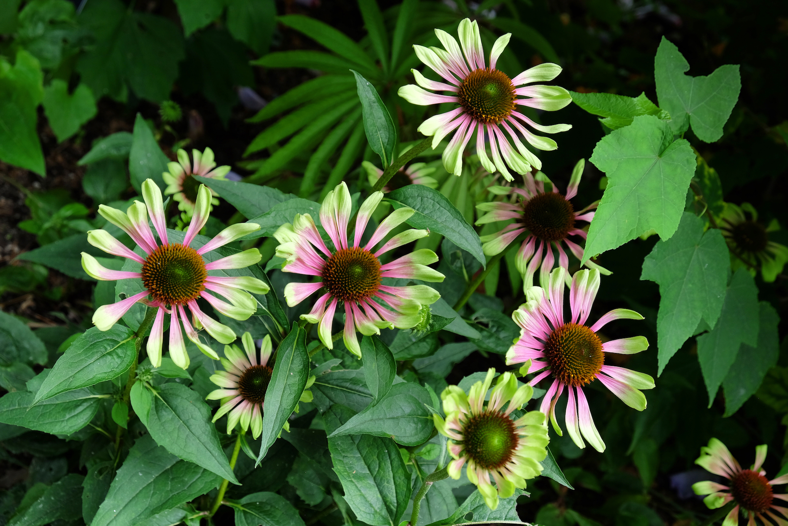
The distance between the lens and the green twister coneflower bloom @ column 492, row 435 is 404 mm.
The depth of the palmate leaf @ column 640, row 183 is 457 mm.
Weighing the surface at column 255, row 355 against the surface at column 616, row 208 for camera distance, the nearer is the surface at column 616, row 208.
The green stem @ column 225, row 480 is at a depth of 496 mm.
